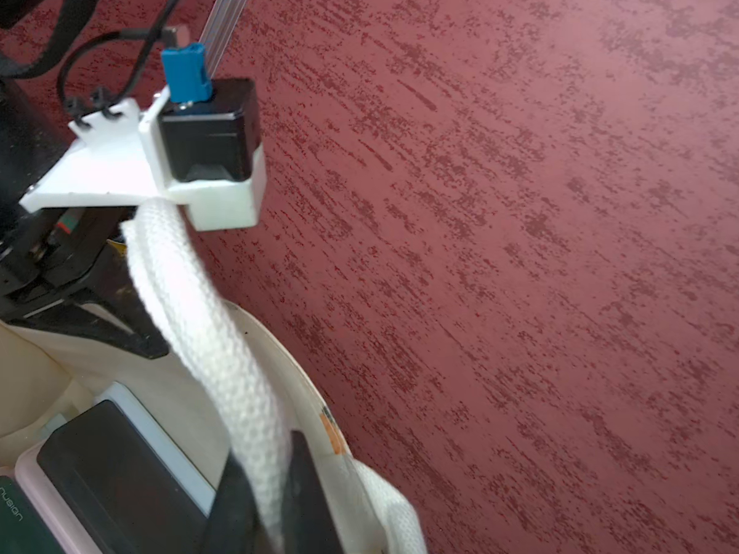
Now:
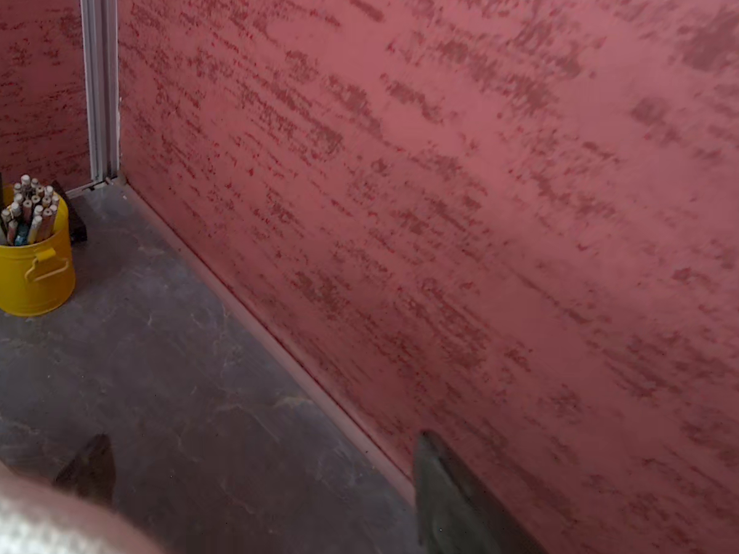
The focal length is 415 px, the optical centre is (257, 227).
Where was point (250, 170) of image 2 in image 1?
[278, 236]
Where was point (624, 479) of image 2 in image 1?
[487, 466]
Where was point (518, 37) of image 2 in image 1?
[458, 200]
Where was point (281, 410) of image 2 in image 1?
hidden
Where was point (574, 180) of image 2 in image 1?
[477, 277]
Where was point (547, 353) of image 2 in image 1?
[453, 379]
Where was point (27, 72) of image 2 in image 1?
hidden
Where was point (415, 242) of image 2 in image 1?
[385, 301]
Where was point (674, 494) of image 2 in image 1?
[511, 473]
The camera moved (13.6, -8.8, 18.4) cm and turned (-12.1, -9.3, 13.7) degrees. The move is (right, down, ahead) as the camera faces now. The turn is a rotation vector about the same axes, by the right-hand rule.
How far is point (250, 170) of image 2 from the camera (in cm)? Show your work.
Match in image 1: (278, 236)
Lens distortion: small
Without the rotation = (278, 236) rotated by (12.1, 9.3, -13.7) degrees = (338, 133)
Shift in x = 338 - 250 = 88 px
Pixels from centre = 338 - 257 = 81 px
Depth = (focal length * move right - pixels from centre * move ahead) / shift = (415 * 13.6 - 81 * 18.4) / 88 = (5644 - 1490.4) / 88 = 4153.6 / 88 = 47.2 cm
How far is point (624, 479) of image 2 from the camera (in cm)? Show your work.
Match in image 1: (487, 466)
Lens distortion: small, but non-square pixels can throw off triangulation
Depth by eye: about 30.3 cm
